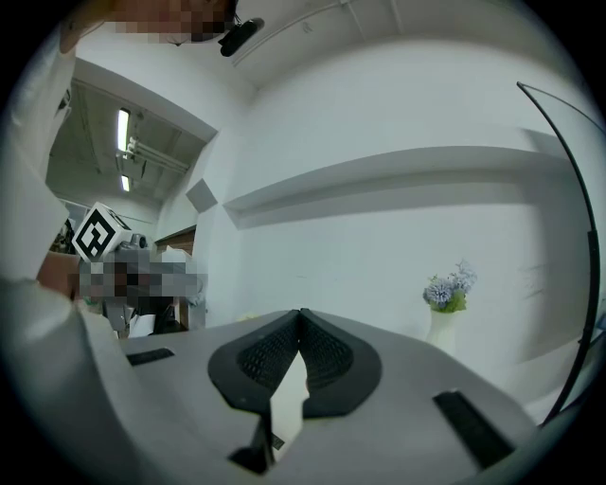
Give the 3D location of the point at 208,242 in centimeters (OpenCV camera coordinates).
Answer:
(-65.7, 1.7, 88.1)

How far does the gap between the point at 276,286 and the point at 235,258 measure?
0.45 metres

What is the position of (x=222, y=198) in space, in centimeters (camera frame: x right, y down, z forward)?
(-58.8, -29.9, 93.8)

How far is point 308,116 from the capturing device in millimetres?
654

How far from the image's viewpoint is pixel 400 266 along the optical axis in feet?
1.54

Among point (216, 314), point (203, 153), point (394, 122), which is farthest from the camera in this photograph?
point (203, 153)

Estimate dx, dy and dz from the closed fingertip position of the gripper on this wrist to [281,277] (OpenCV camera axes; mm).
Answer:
(-112, 148, 637)

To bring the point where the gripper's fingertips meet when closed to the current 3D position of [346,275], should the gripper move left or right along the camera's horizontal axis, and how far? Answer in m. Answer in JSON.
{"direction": "right", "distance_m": 0.183}

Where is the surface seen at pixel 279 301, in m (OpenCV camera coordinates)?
(-0.128, 0.331, 0.720)

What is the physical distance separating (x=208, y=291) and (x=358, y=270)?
2.974 feet

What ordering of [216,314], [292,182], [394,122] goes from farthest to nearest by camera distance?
[216,314]
[292,182]
[394,122]

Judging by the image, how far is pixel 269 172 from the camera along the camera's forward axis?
0.71 m

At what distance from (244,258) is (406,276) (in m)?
0.92

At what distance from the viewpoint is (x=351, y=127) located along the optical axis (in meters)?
0.50

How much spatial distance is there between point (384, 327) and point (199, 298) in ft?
2.99

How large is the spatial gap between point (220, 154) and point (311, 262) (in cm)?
104.5

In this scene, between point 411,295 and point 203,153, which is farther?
point 203,153

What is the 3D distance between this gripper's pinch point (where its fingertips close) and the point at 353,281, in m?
0.51

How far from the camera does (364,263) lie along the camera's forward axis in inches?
21.43

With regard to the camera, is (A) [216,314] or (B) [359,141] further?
(A) [216,314]

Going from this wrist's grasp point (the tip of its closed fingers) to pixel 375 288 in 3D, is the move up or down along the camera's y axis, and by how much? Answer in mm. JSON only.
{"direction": "down", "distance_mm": 136}

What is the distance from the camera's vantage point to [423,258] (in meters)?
0.43

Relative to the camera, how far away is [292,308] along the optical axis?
675 mm

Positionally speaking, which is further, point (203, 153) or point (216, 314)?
point (203, 153)

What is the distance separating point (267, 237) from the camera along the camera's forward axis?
0.85 meters

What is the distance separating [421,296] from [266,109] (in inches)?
62.92

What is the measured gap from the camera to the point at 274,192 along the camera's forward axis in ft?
2.52
